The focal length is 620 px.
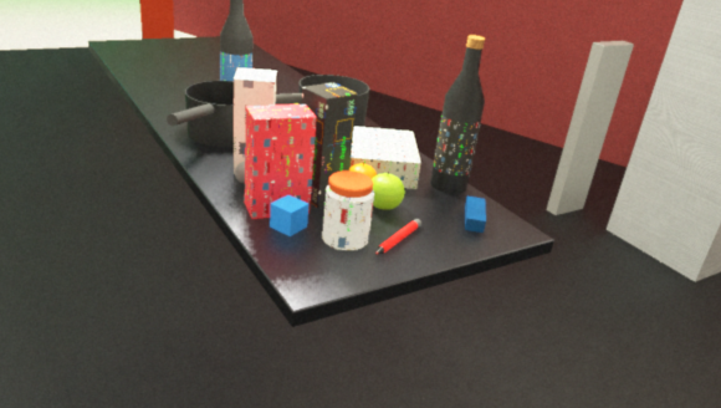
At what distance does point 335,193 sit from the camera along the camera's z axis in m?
0.97

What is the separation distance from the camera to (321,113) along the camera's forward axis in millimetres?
1048

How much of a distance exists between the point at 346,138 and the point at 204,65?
36.15 inches

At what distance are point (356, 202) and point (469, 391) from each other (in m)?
1.30

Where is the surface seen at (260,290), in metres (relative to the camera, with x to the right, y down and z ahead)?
(-0.393, 0.339, 2.411)

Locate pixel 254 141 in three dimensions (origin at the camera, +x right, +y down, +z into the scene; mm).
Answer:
(-173, -102, 999)

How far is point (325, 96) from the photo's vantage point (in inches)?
40.81

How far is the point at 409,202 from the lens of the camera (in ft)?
3.89

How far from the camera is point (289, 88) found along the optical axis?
1726mm

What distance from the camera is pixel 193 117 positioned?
1.19m

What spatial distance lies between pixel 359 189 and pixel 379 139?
1.186 feet

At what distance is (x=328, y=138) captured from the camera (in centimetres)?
106.9

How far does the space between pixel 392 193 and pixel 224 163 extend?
37.0 cm

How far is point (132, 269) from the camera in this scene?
244.8 centimetres

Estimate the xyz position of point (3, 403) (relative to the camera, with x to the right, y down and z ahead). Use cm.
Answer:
(-105.3, 58.7, 179.6)

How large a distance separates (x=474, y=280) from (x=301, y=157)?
5.696ft

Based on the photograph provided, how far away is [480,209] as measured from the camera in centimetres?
113.4

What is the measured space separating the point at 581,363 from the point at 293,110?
166.2 centimetres
